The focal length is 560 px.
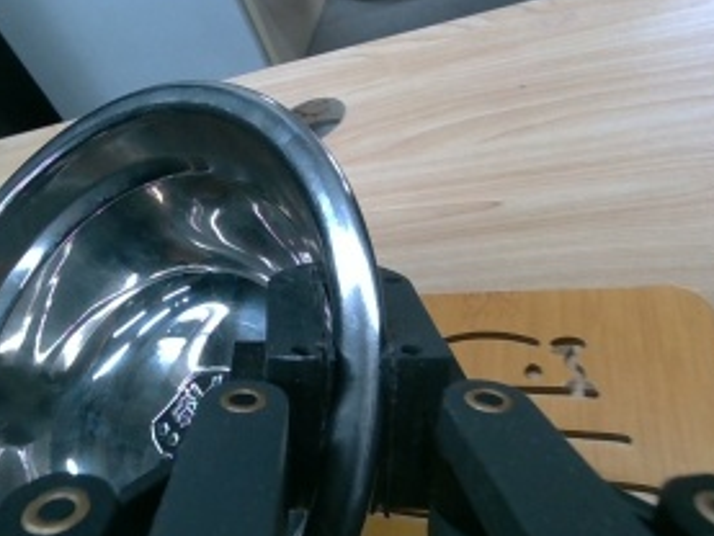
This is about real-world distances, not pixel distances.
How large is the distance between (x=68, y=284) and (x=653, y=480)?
17.5 centimetres

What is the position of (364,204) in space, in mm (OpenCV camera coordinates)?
(3, -32, 286)

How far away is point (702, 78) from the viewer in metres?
0.28

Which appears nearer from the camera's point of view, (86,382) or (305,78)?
(86,382)

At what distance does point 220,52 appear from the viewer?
1543 mm

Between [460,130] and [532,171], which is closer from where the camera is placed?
[532,171]

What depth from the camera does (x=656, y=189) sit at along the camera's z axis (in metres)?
0.24

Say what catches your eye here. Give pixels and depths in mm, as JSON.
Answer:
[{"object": "mat", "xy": [630, 382], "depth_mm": 190}, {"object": "bowl", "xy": [132, 354], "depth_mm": 145}]

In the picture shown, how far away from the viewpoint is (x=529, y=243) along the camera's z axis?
0.789 ft

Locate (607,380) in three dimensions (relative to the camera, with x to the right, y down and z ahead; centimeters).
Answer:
(8.0, 3.7, 19.3)

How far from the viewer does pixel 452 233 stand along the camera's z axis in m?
0.26

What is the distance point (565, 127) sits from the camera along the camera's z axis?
0.918ft

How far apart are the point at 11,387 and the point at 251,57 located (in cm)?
155.5

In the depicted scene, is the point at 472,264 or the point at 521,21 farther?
the point at 521,21

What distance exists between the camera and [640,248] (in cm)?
22.4

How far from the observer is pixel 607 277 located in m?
0.22

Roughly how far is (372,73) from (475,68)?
0.07 metres
